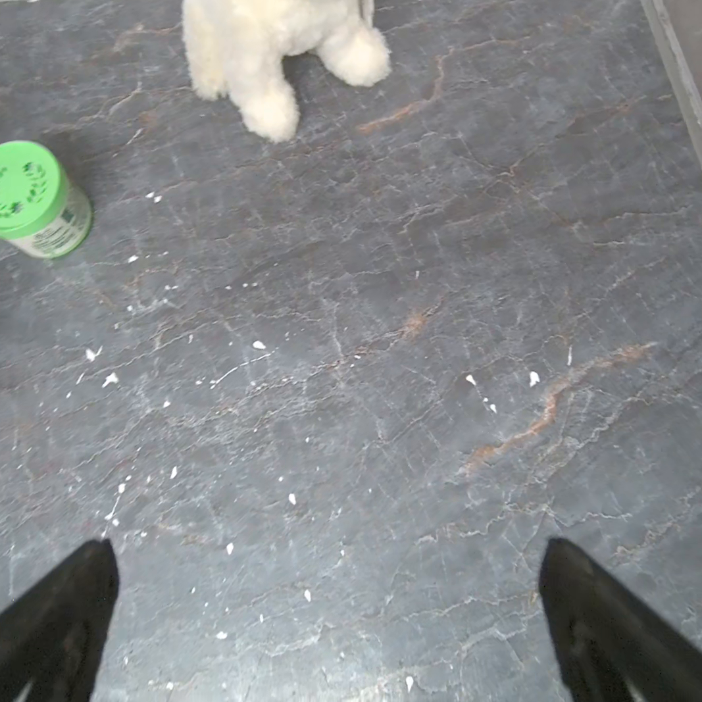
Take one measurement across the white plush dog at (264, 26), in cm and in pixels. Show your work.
Actual size ≈ 15.0 cm
Opposite edges: (183, 26), (372, 26)
Size in pixels = 372 − 183 = 189 px
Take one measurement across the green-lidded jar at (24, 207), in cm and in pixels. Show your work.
Actual size ≈ 6.4 cm
Opposite edges: (8, 240), (52, 154)
Size in pixels = √((52 − 8)² + (240 − 154)²) = 97 px
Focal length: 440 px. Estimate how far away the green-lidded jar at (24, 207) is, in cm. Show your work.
Distance from the camera = focal length × actual size / size in pixels = 440 × 6.4 / 97 = 29.0 cm
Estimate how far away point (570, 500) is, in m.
0.308
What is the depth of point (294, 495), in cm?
30.7
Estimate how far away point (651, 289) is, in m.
0.350
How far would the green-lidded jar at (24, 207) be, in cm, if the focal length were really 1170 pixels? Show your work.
Distance from the camera = focal length × actual size / size in pixels = 1170 × 6.4 / 97 = 77.2 cm
